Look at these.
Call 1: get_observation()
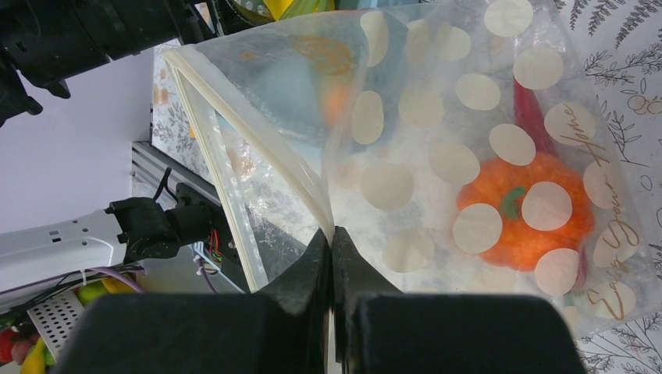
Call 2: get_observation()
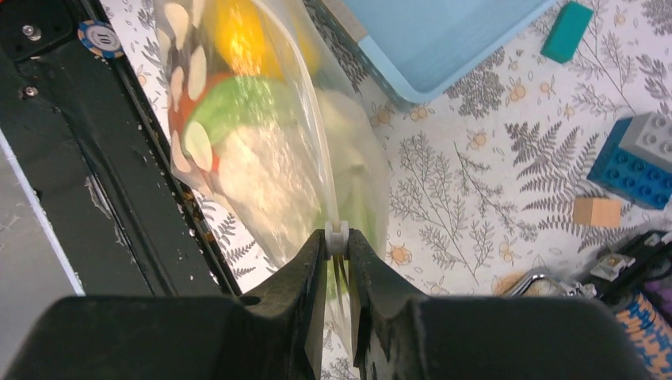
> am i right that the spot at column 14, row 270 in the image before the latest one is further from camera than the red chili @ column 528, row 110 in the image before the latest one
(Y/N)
Y
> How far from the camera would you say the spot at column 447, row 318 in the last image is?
33 millimeters
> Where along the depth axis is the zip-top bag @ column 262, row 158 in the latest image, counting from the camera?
167 millimeters
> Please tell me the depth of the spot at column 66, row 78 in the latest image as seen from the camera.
326 millimeters
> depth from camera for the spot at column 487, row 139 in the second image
325 millimeters
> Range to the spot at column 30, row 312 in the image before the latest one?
663 millimeters
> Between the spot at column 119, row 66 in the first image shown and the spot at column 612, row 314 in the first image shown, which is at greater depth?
The spot at column 119, row 66 in the first image shown
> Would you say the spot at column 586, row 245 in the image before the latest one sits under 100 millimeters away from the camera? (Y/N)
N
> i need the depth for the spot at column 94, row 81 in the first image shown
631 millimeters
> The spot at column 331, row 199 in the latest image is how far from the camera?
140 millimeters
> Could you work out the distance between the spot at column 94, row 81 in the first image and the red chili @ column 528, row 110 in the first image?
722 millimeters
